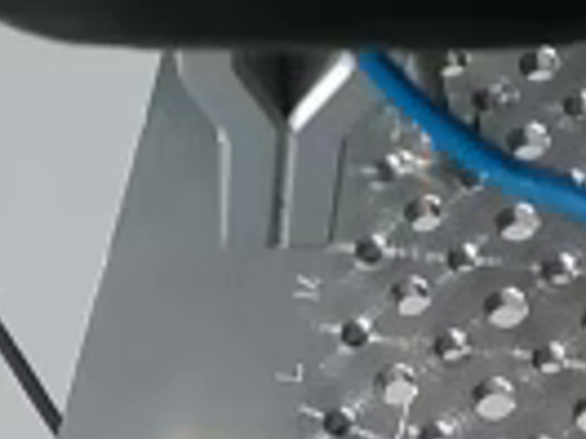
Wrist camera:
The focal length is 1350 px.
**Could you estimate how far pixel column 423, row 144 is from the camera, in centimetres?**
~31.1cm

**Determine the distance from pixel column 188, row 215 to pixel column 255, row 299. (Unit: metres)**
~0.028m

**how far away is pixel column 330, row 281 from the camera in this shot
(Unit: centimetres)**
~30.1cm

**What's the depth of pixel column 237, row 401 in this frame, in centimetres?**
~29.3cm

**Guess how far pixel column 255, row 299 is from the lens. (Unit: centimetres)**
~30.3cm

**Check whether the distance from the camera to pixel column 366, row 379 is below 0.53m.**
yes

